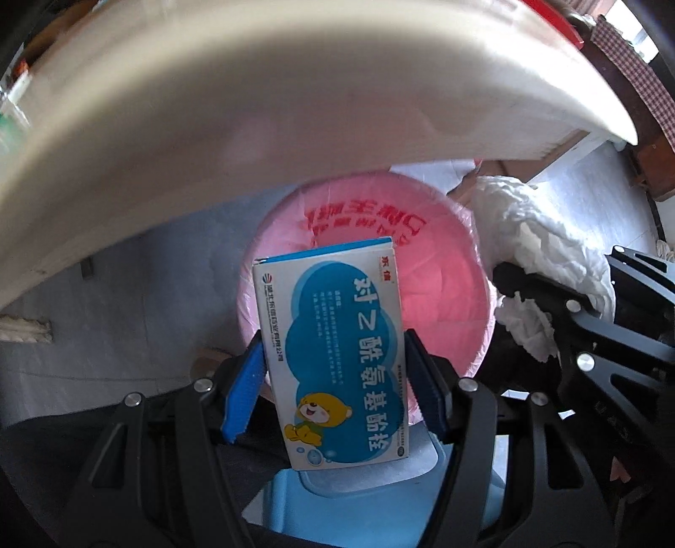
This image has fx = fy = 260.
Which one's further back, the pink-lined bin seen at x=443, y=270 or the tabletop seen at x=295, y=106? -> pink-lined bin
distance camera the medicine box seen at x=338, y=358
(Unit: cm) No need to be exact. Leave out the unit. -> 10
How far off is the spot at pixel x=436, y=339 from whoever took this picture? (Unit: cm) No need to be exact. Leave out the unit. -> 31
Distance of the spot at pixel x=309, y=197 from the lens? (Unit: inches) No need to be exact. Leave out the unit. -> 10
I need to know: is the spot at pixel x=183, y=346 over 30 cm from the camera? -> Yes
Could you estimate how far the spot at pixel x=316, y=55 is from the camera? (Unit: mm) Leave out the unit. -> 55
